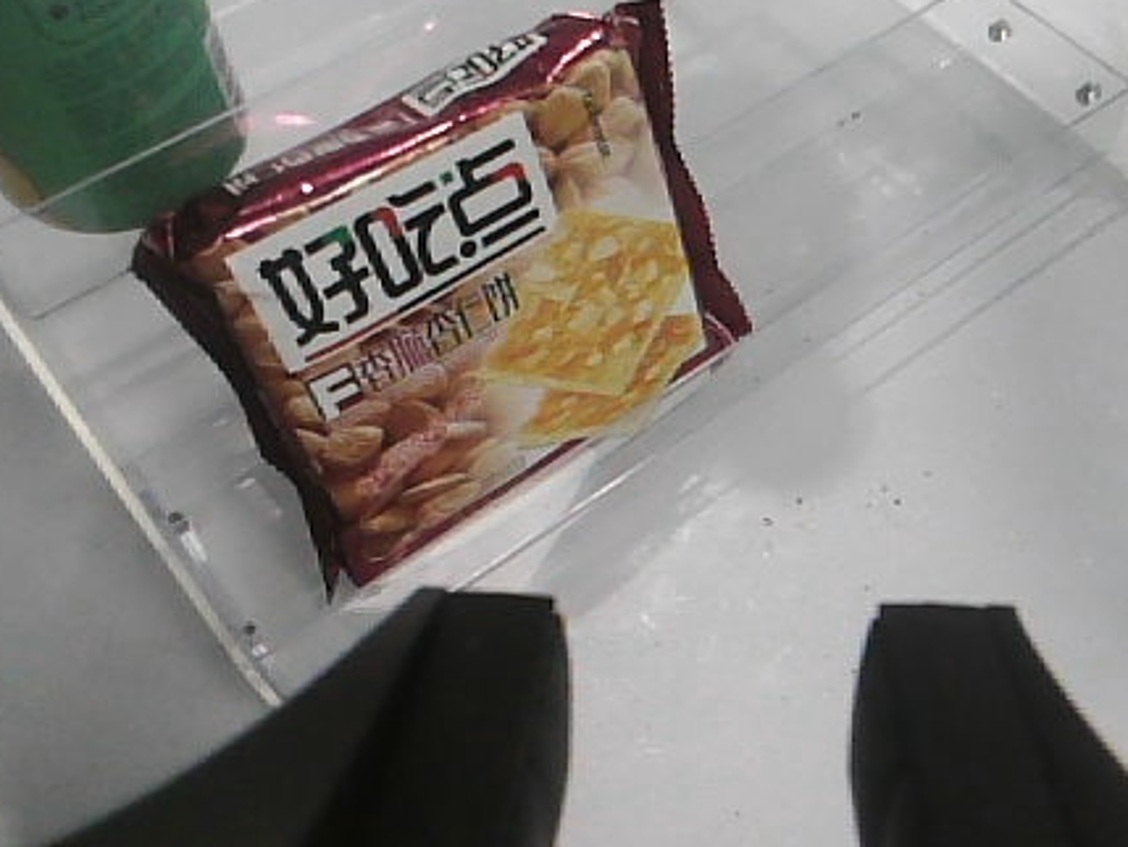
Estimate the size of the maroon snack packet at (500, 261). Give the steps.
Real span: about 13.5 cm
Opposite edges: (244, 412), (680, 156)
Apparent span = sqrt((680 - 244)^2 + (412 - 156)^2) = 506 px
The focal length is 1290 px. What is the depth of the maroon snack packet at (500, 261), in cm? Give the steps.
Distance from the camera = focal length * real span / apparent span = 1290 * 13.5 / 506 = 34.4 cm
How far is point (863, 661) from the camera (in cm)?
11.3
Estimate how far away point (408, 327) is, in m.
0.327
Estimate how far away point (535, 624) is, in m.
0.110
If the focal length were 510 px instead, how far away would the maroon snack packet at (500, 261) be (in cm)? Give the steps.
Distance from the camera = focal length * real span / apparent span = 510 * 13.5 / 506 = 13.6 cm
